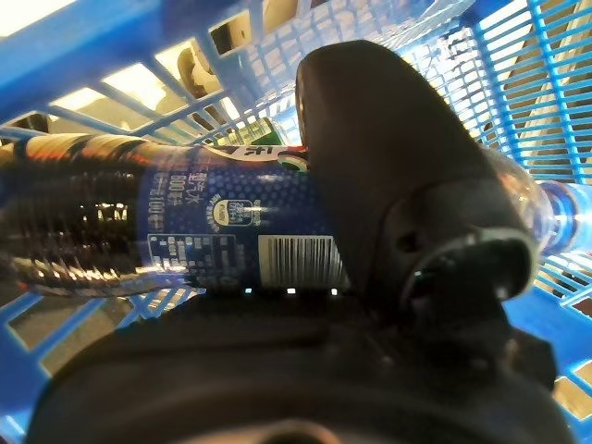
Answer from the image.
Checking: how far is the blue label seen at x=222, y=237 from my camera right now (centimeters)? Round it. It's about 7 cm away.
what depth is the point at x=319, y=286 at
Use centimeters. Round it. It's roughly 8 cm from the lens.
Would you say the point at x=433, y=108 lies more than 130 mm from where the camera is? no
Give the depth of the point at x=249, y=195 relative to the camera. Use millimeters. I'd say 72 mm.
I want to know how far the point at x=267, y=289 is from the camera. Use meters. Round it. 0.08 m, roughly.
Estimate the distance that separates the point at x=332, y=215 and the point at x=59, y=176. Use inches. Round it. Straight line: 3 in.
